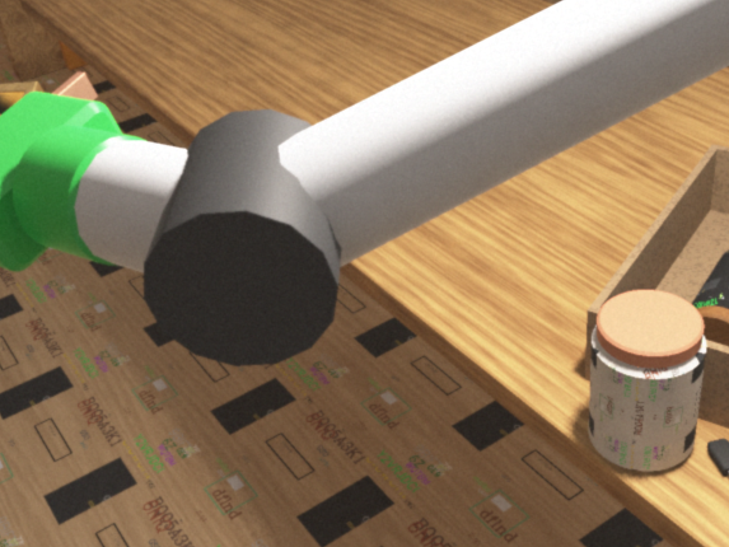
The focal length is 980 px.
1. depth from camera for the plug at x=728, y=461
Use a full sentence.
From the viewpoint of this photo, the plug at x=728, y=461 is 72.4 cm away.
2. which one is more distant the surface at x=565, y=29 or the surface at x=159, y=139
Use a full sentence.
Between the surface at x=565, y=29 and the surface at x=159, y=139, the greater distance from the camera belongs to the surface at x=159, y=139.
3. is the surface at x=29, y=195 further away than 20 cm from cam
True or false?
true
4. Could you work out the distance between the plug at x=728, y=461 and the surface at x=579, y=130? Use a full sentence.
Measured point to point, the plug at x=728, y=461 and the surface at x=579, y=130 are 45.7 cm apart.
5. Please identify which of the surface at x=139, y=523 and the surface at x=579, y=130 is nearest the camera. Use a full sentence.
Between the surface at x=139, y=523 and the surface at x=579, y=130, the one that comes first in depth is the surface at x=579, y=130.
